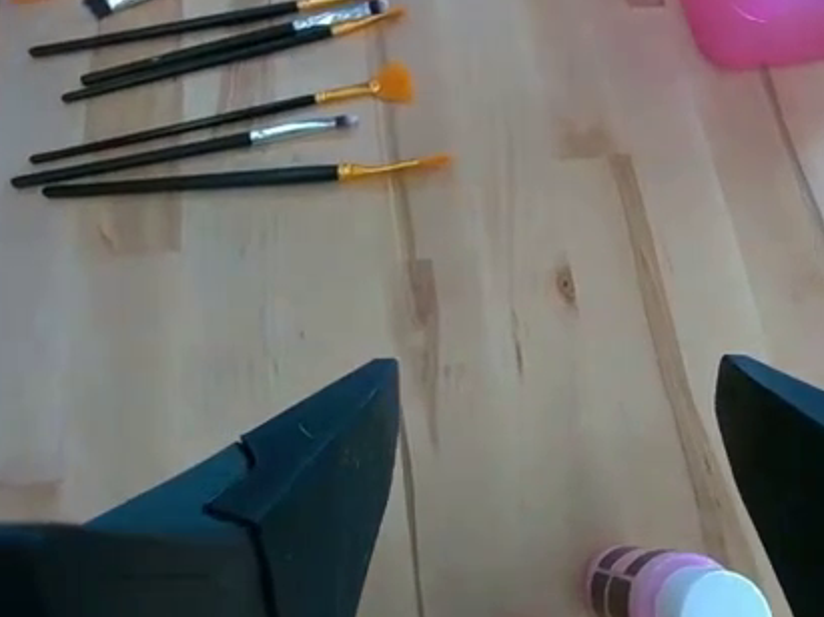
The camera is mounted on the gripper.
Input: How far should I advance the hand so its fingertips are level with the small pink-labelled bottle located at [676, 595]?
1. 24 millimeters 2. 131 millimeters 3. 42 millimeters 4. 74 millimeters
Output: 3
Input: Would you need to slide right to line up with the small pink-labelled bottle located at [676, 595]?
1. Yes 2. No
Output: 1
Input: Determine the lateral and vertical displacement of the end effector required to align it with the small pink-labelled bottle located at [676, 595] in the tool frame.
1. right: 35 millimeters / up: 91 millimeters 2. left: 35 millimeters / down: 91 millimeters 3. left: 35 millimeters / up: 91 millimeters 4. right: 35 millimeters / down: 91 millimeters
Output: 4
